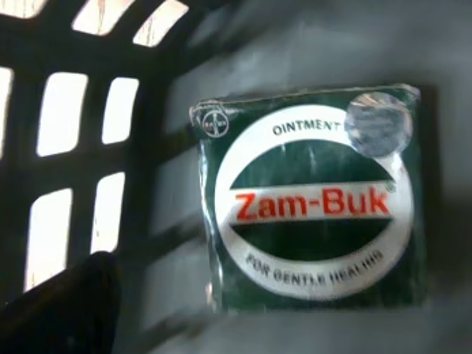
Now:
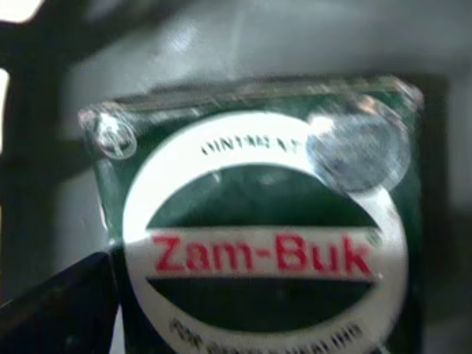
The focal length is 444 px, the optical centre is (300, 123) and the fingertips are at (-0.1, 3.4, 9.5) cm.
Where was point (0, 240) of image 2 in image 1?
[122, 201]
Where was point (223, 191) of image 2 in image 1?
[287, 159]
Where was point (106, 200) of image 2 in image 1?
[205, 169]
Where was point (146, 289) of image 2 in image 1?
[229, 233]
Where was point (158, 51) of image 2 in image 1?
[233, 70]
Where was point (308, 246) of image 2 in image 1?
[346, 196]
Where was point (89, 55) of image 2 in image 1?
[186, 72]
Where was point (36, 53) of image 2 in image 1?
[156, 69]
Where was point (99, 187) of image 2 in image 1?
[200, 159]
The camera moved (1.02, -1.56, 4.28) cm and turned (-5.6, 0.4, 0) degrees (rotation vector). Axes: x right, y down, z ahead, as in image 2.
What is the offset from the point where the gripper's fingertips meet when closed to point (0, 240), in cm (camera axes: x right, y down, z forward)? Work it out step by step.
Match in image 1: (122, 201)
Lens distortion: small
Without the rotation = (122, 201) rotated by (5.6, -0.4, 0) degrees = (121, 157)
Shift in x = 121 − 0 = 121 px
Pixels from centre = 121 − 300 = -179 px
Depth = (focal length × move right − pixels from centre × move ahead) / shift = (444 × 1.02 − (-179) × 4.28) / 121 = (452.88 − (-766.12)) / 121 = 1219 / 121 = 10.1 cm
Right of the camera = (x − centre x) × depth / focal length = (0 − 300) × 10.1 / 444 = -6.8 cm
Down from the camera = (y − centre y) × depth / focal length = (240 − 123) × 10.1 / 444 = 2.7 cm
Offset = (right, down, depth) − fingertips = (-6.8, 2.7, 10.1) − (-0.1, 3.4, 9.5) = (-6.7, -0.7, 0.6) cm
Between the fingers? no
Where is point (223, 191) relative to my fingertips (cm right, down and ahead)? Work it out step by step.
Match in image 1: (287, 159)
Lens distortion: small
Without the rotation = (287, 159) rotated by (5.6, -0.4, 0) degrees = (284, 116)
Shift in y = 116 − 191 = -75 px
Pixels from centre = 116 − 123 = -7 px
Depth = (focal length × move down − pixels from centre × move ahead) / shift = (444 × (-1.56) − (-7) × 4.28) / (-75) = (-692.64 − (-29.96)) / (-75) = -662.68 / (-75) = 8.8 cm
Right of the camera = (x − centre x) × depth / focal length = (223 − 300) × 8.8 / 444 = -1.5 cm
Down from the camera = (y − centre y) × depth / focal length = (191 − 123) × 8.8 / 444 = 1.3 cm
Offset = (right, down, depth) − fingertips = (-1.5, 1.3, 8.8) − (-0.1, 3.4, 9.5) = (-1.4, -2.1, -0.7) cm
Between the fingers? no
